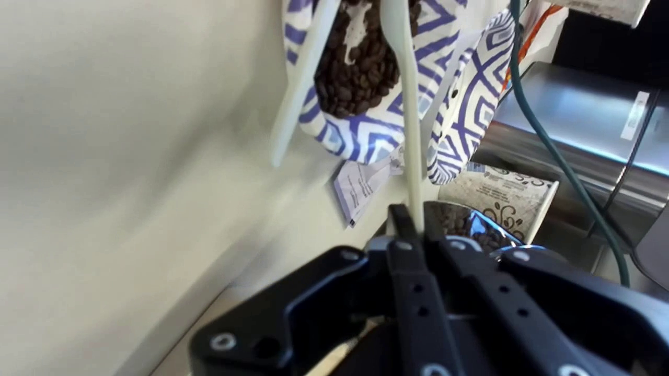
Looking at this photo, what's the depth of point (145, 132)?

5.6 inches.

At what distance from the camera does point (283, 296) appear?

3.9 inches.

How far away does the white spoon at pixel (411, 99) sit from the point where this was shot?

5.7 inches.

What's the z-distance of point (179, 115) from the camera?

5.9 inches.

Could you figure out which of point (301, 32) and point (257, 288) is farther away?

Point (257, 288).

